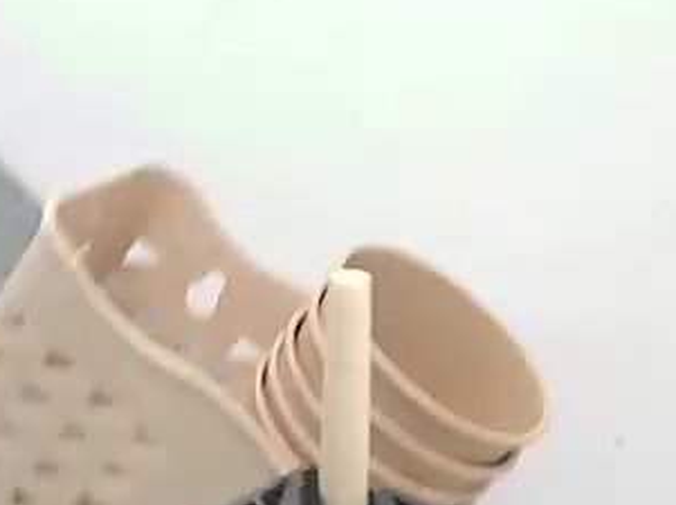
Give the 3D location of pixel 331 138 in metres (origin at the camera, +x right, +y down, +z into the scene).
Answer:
(-0.003, -0.057, 0.510)

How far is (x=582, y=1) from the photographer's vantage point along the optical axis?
45.6cm

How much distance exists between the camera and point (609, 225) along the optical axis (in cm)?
48.2

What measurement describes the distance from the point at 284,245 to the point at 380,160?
71mm

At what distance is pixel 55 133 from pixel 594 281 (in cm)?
29.0

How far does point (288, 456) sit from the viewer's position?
0.275m

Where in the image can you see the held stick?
(344, 364)

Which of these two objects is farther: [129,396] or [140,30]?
[140,30]

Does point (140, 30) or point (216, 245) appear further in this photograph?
point (140, 30)

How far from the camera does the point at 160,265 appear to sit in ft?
1.187

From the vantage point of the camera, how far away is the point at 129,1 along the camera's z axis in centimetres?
52.0

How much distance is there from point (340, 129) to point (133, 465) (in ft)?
0.833

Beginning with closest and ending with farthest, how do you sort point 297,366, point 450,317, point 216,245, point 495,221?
point 297,366
point 450,317
point 216,245
point 495,221

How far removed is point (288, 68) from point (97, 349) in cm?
25.6

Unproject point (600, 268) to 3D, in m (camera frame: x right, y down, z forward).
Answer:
(0.129, 0.008, 0.489)

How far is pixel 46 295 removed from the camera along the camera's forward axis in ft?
0.918

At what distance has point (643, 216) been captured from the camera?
47.6 cm

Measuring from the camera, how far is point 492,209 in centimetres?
49.7
